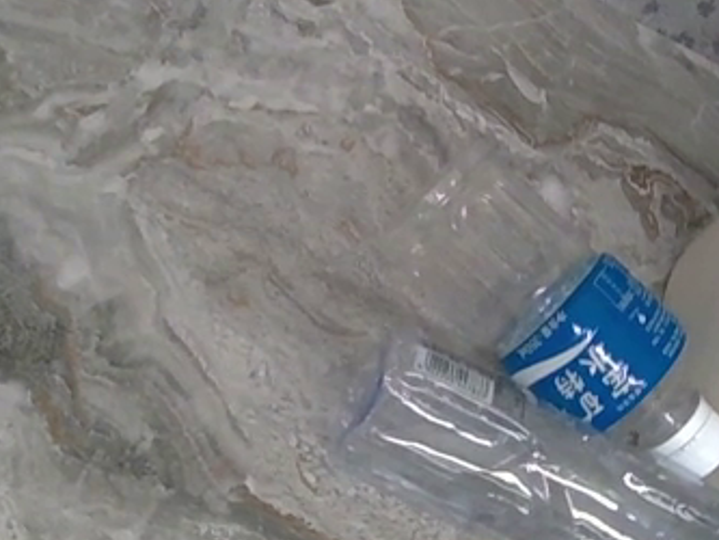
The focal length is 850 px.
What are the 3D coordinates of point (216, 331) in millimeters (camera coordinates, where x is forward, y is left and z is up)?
(339, 57, -24)

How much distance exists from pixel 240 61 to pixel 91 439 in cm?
19.4

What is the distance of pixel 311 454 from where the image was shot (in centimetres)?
33.0

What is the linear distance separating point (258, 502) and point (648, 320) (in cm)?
16.3

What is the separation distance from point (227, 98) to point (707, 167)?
27.7 centimetres

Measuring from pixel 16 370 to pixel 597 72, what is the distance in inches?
13.96

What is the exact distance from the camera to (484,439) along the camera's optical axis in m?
0.30

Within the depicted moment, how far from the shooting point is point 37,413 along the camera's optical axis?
0.30 meters

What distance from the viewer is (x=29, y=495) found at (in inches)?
11.41

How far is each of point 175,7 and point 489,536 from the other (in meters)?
0.28

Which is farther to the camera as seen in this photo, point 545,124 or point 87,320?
point 545,124

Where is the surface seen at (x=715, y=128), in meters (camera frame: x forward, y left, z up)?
(0.501, -0.212, 0.084)

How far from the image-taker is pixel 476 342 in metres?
0.38

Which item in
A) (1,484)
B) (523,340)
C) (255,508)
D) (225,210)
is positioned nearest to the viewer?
(1,484)

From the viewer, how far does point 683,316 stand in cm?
39.9

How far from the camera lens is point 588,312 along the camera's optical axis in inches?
12.93

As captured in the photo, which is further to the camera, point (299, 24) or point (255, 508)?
point (299, 24)

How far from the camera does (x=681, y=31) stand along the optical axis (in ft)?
1.80

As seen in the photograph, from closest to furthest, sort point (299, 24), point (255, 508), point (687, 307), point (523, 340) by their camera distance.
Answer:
point (255, 508), point (523, 340), point (687, 307), point (299, 24)

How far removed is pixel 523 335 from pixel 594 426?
0.04m

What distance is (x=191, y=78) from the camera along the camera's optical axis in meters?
0.39

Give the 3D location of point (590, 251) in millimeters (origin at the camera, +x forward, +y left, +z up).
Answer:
(425, -115, 10)

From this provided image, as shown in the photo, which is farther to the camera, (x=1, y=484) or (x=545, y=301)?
(x=545, y=301)
